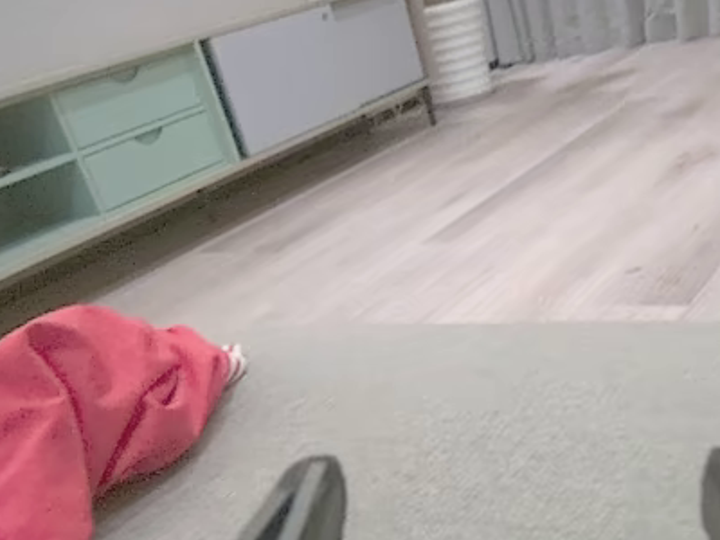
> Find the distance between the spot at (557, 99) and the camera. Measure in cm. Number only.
312.8
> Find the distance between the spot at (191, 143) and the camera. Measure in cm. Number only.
248.2
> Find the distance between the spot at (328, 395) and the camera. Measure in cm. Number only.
44.4
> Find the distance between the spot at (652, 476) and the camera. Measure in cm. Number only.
28.1
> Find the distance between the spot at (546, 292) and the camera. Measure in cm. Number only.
149.2
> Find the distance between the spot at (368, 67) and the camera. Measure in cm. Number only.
302.2
